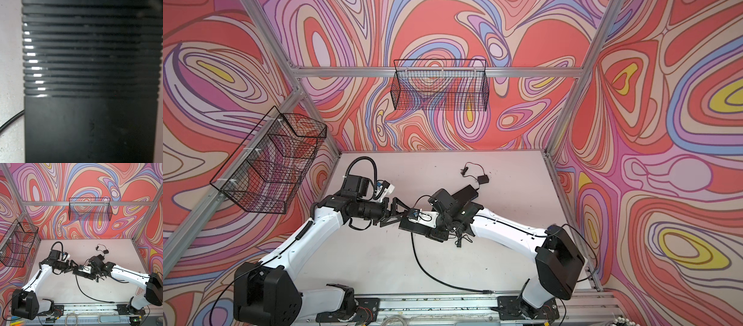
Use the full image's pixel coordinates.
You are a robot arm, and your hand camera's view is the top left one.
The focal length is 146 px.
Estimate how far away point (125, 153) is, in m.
0.072
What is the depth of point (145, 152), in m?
0.072
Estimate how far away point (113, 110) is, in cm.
7.1
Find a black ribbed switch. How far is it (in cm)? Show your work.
Pixel: (89, 59)
Edge pixels: (24, 100), (157, 99)
Apparent span = √((157 − 24)² + (100 − 99)²) = 133 px
True span ≈ 6.4 cm
Depth = focal length × true span / apparent span = 146 × 6.4 / 133 = 7.0 cm
